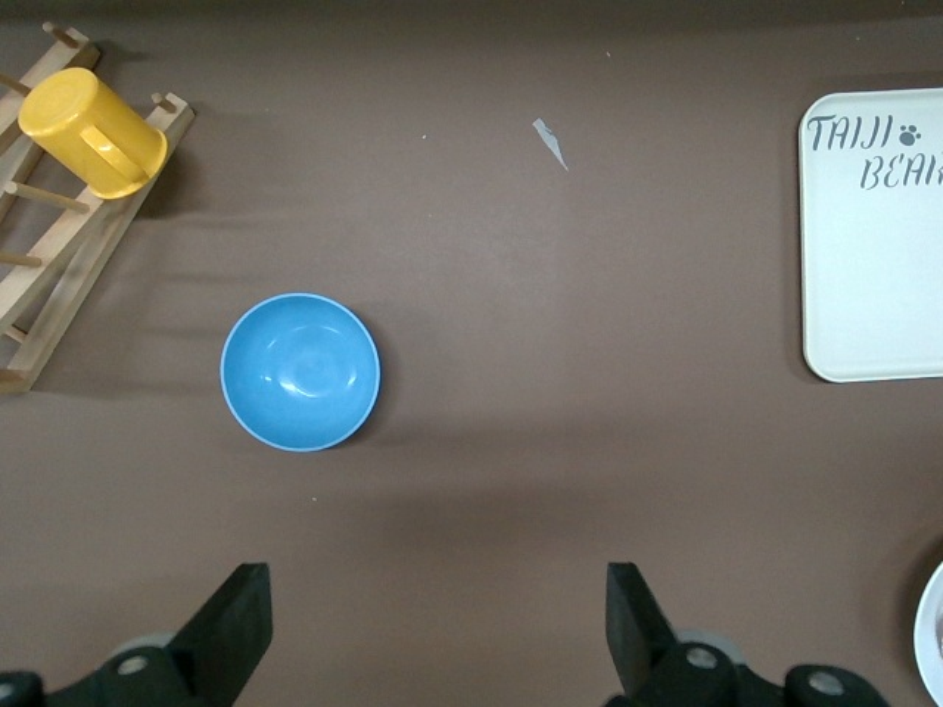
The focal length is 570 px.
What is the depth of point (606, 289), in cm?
53.1
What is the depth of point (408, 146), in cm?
52.1
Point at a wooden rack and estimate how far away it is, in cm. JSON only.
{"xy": [69, 254], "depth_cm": 47.2}
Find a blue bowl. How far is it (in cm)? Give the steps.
Position in the image: (299, 367)
Endpoints: (243, 315), (357, 429)
Span in pixels = √((357 − 243)² + (429 − 315)²) = 161 px
Physical span ≈ 13.5 cm
Distance = focal length × physical span ÷ span in pixels = 570 × 13.5 ÷ 161 = 47.8 cm
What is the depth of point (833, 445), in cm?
54.1
